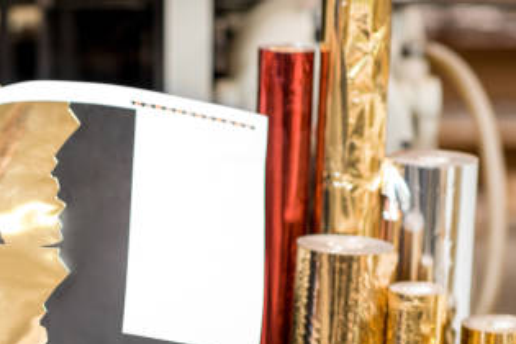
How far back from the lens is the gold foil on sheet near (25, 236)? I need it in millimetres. I'd estimate 1534 millimetres.
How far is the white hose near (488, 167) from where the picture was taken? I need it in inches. Its depth is about 90.1 inches.
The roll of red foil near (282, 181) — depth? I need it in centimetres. It's roughly 161.3 centimetres from the lens.
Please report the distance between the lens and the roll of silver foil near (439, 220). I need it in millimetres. 1596 millimetres or so.
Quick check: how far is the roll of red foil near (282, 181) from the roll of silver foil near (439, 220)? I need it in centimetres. My estimate is 14.2 centimetres.
